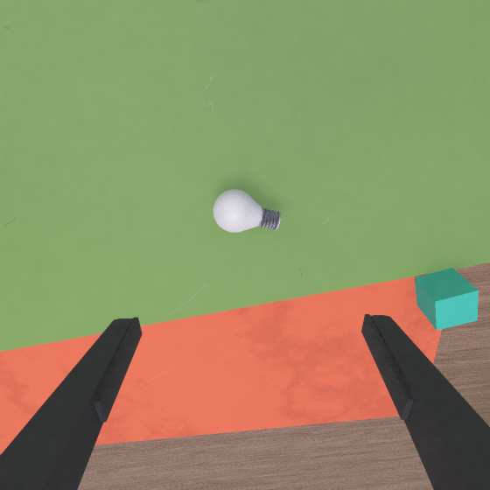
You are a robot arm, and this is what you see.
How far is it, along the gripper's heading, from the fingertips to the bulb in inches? 4.2
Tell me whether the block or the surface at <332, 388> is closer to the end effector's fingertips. block
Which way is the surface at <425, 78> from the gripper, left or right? right
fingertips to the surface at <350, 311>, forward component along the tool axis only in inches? 5.6
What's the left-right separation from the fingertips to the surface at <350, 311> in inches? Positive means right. 3.6
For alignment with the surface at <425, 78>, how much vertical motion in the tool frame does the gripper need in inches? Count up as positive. 2.8
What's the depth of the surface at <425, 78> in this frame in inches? 7.5
